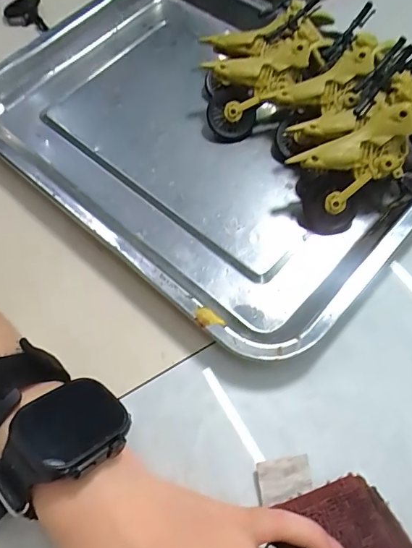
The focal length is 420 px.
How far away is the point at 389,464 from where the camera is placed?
232mm

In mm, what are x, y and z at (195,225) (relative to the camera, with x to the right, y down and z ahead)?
(-8, -36, 308)

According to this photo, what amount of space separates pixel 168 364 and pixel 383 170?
7.54 inches

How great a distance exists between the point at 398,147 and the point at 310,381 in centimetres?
16.5

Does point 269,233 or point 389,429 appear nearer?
point 389,429

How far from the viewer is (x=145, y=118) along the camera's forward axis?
35.9cm

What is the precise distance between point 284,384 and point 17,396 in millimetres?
149

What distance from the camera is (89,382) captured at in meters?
0.216

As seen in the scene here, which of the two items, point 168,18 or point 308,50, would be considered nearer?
point 308,50

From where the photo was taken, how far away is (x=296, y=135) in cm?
31.4

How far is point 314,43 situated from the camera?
32.6 centimetres

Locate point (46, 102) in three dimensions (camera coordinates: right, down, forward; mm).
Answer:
(-142, -153, 378)

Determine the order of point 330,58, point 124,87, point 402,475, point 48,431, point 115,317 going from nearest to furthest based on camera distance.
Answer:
point 48,431, point 402,475, point 115,317, point 330,58, point 124,87

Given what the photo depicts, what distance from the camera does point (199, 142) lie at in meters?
0.345

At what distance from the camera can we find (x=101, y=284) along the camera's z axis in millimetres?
292

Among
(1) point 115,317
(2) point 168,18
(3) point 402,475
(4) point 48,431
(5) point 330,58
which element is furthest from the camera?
(2) point 168,18

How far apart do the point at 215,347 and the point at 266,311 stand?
41 millimetres

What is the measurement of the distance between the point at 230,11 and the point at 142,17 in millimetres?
90

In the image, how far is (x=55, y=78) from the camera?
15.27 inches

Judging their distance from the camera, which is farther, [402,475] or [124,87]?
[124,87]

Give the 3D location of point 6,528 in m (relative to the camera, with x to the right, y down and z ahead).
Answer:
(-0.109, 0.139, 0.223)

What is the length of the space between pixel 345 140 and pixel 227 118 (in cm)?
9.7

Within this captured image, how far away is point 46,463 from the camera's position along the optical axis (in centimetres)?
17.4
